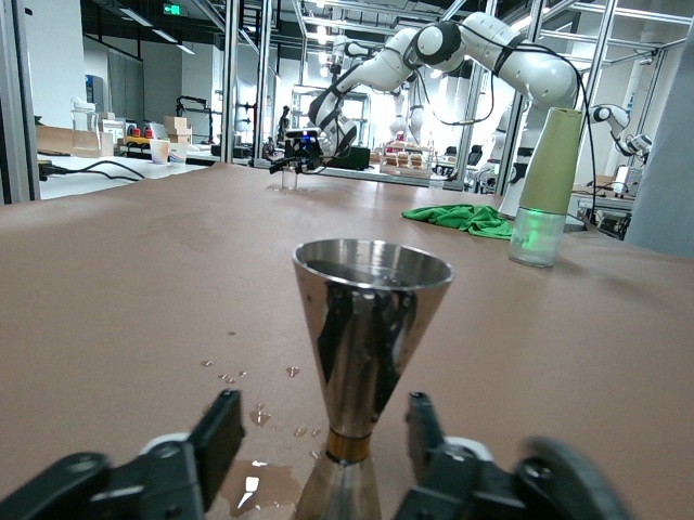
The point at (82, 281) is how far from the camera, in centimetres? 38.5
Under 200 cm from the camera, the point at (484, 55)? yes
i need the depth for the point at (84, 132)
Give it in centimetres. 156.2
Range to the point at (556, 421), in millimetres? 259
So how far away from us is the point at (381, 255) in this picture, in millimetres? 143
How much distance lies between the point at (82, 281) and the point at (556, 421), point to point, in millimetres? 404
